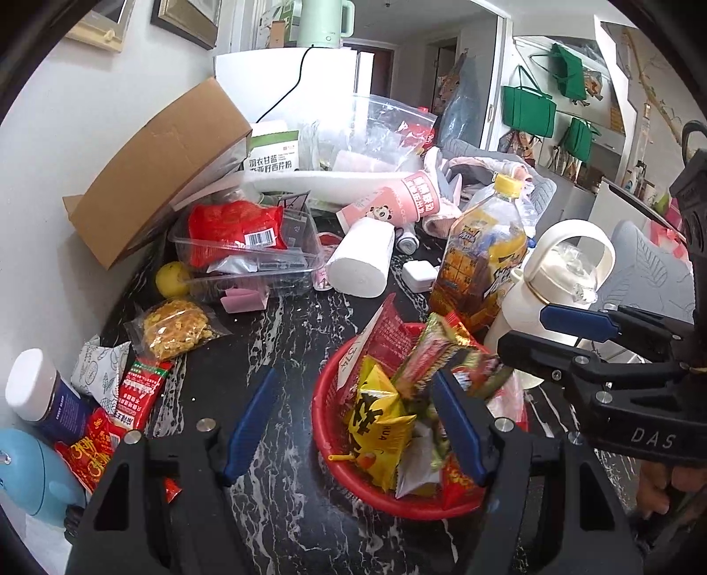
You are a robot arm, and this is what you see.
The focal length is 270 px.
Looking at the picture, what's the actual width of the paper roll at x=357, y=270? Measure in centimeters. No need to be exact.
8 centimeters
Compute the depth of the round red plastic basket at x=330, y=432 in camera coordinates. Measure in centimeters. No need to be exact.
18 centimeters
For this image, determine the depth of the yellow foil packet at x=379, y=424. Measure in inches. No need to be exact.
6 inches
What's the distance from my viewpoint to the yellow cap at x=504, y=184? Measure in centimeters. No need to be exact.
23 centimeters
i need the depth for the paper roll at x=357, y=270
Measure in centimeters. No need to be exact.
35 centimeters
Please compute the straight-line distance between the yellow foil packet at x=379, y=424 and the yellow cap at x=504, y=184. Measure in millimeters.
249 millimeters
